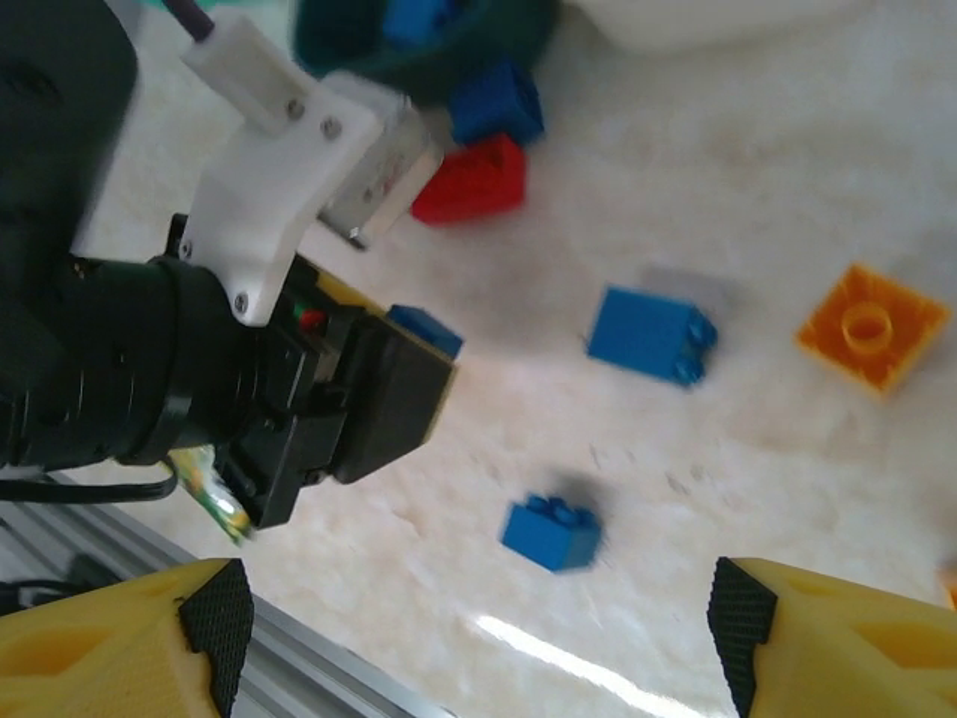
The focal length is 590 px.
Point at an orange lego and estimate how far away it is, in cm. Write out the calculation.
Location: (872, 328)
Edge pixels: (845, 372), (897, 284)
Apparent span = √((897 - 845)² + (372 - 284)²) = 102 px
Real span ≈ 3.1 cm
Depth = focal length × real span / apparent span = 590 × 3.1 / 102 = 17.9 cm
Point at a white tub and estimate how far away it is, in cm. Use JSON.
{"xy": [639, 26], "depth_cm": 26.6}
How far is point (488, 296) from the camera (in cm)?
32.1
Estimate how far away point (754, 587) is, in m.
0.080
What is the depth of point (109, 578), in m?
0.493
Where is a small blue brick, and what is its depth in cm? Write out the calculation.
Location: (559, 537)
Edge pixels: (510, 514), (595, 552)
Apparent span = √((595 - 510)² + (552 - 514)²) = 93 px
Real span ≈ 4.1 cm
Depth = focal length × real span / apparent span = 590 × 4.1 / 93 = 26.0 cm
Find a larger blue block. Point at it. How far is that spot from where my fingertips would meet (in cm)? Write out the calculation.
Where the fingertips would meet: at (482, 587), depth ≈ 9.3 cm
Larger blue block: at (497, 100), depth ≈ 29.9 cm
Ahead = object depth - fingertip depth = 29.9 - 9.3 = 20.6 cm
Right of the fingertips ≈ 0.9 cm
Down from the fingertips ≈ -17.0 cm
Total distance = √(ahead² + right² + down²) = √(20.6² + 0.9² + (-17.0)²) = 26.7 cm
